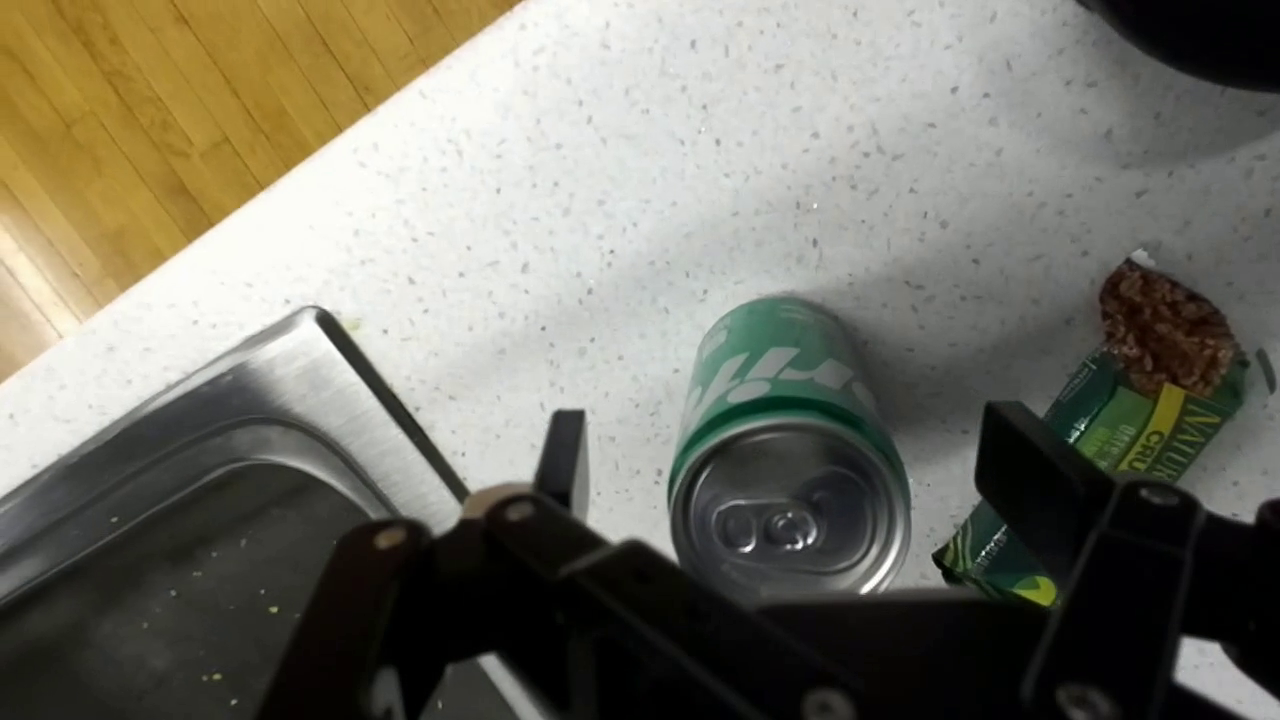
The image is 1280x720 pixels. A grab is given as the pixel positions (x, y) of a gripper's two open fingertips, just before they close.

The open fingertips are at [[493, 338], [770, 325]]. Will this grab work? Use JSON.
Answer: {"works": false, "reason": "slips"}

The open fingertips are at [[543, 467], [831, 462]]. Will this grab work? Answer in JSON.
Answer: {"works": false, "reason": "finger_hits_object"}

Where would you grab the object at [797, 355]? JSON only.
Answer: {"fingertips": [[634, 457], [935, 431]]}

